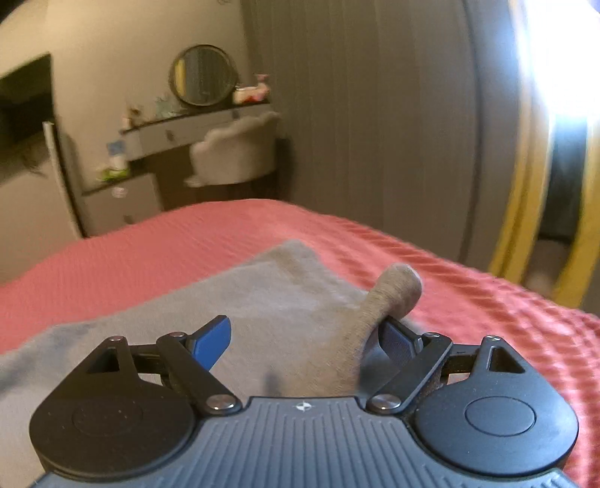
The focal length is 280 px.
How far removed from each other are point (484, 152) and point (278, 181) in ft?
3.928

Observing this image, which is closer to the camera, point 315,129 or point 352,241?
point 352,241

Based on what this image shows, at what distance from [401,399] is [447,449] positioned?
20mm

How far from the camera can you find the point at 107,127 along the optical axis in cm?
124.1

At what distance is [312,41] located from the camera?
3.374 feet

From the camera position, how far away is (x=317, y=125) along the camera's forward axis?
122.0 cm

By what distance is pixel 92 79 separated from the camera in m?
1.063

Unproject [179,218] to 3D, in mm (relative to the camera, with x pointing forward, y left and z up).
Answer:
(545, 259, 85)

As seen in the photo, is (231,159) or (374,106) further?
(231,159)

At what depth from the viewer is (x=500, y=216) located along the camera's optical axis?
67.7 centimetres

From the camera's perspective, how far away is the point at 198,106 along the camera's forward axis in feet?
4.847

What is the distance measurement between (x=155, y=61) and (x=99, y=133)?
560mm

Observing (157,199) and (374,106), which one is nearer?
(374,106)

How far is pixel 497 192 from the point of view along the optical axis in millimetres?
659

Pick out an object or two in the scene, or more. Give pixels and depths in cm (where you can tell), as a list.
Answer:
- round mirror [204,75]
- pale dressing table [195,128]: 127.8 cm
- light upholstered chair [232,154]: 121.6 cm
- grey pants [263,286]: 28.9 cm

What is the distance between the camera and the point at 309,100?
3.930ft

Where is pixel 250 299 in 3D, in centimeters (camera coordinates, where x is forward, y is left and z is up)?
(27.2, 5.2, -4.0)

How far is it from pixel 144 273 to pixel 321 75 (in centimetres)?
113.7
